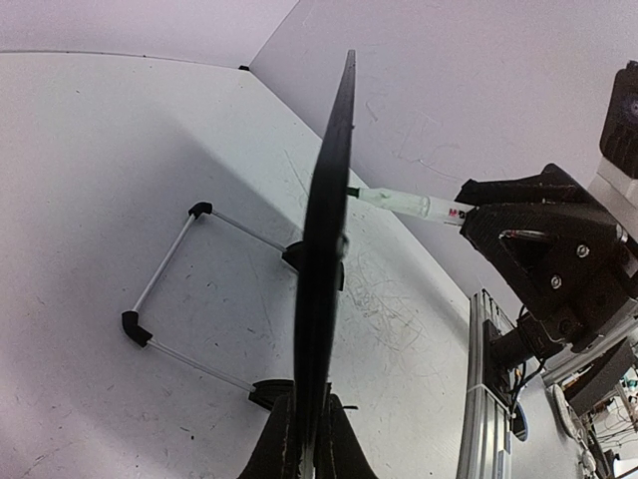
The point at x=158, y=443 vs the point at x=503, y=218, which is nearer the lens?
point at x=503, y=218
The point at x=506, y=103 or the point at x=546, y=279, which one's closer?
point at x=546, y=279
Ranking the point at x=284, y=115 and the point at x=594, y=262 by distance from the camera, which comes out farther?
point at x=284, y=115
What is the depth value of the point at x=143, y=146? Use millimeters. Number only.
325
